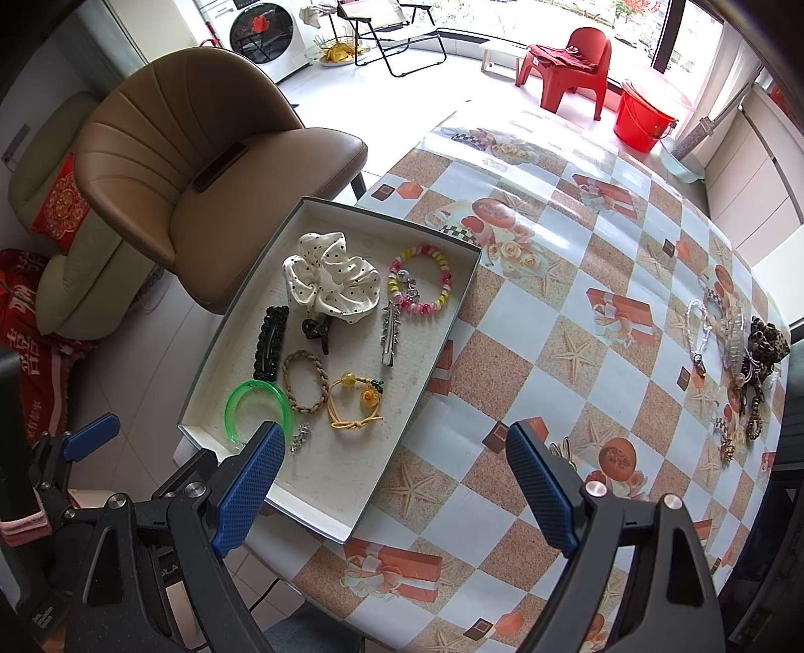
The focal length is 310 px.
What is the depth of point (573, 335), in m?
0.265
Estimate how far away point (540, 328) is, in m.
0.272
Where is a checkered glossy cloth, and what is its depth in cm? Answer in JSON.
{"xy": [568, 336], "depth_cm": 26.6}
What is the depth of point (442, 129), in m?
0.360
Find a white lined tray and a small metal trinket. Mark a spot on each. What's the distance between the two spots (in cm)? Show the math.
White lined tray: pixel (325, 486), depth: about 25.2 cm
Small metal trinket: pixel (392, 323), depth: about 27.7 cm
Gap across the image: about 15.8 cm
Depth gap = 27.7 - 25.2 = 2.5 cm
Distance = sqrt(gap across the image^2 + depth gap^2) = sqrt(15.8^2 + 2.5^2) = 16.0 cm
